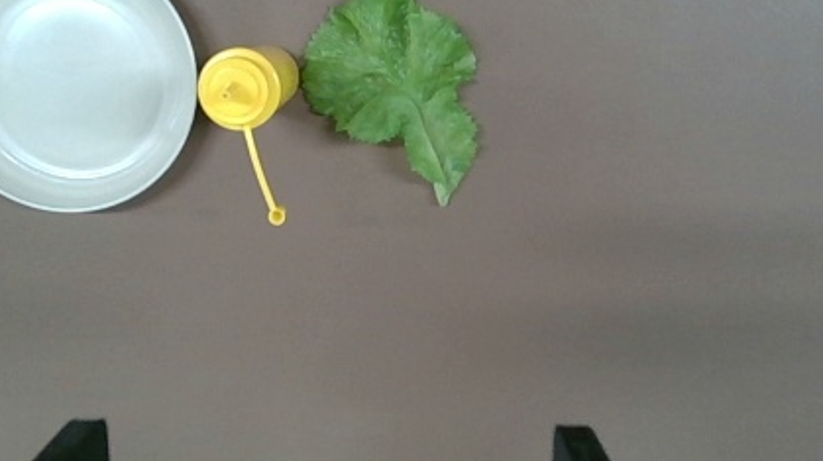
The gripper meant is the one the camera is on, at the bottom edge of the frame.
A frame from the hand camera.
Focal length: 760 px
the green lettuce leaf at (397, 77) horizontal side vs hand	right
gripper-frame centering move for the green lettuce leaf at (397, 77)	right 22 mm; up 78 mm
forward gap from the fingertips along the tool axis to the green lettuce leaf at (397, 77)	416 mm
